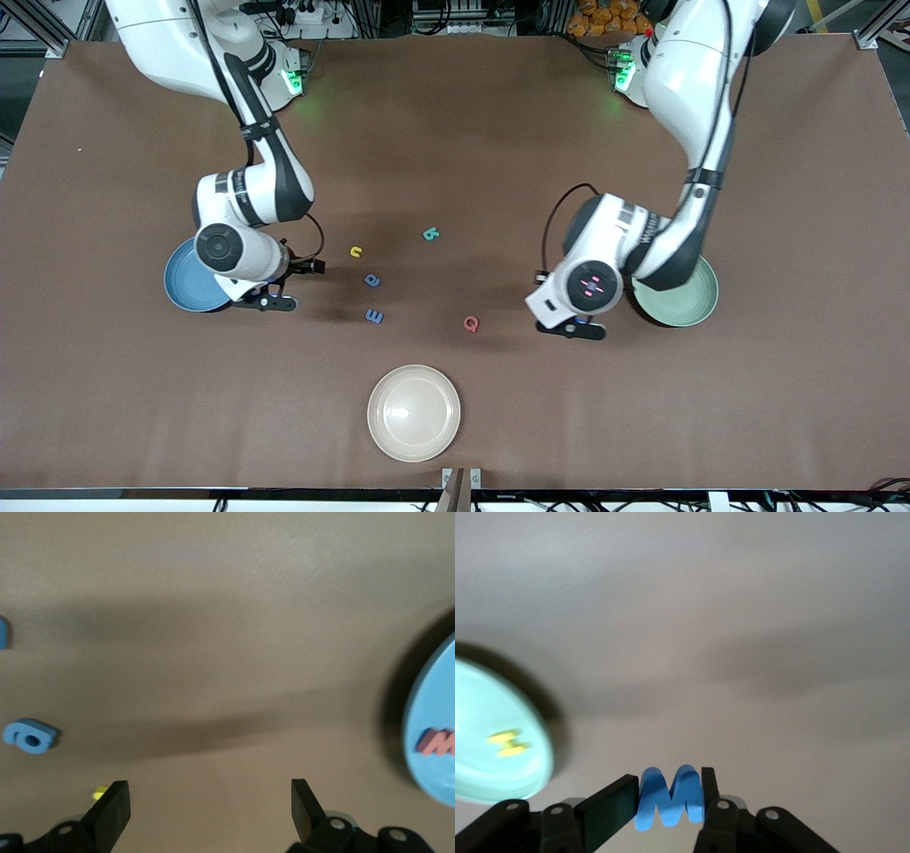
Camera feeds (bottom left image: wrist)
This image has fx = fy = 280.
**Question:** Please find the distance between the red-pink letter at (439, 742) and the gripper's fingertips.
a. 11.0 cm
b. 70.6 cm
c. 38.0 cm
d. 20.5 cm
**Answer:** d.

